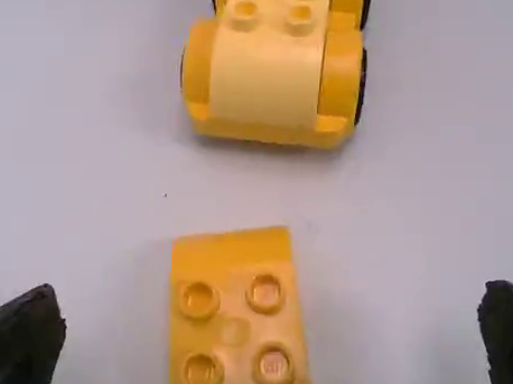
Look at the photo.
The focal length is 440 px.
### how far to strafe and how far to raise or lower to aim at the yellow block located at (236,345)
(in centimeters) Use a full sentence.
The horizontal and vertical correction to target the yellow block located at (236,345) is 0.8 cm to the left and 1.2 cm down.

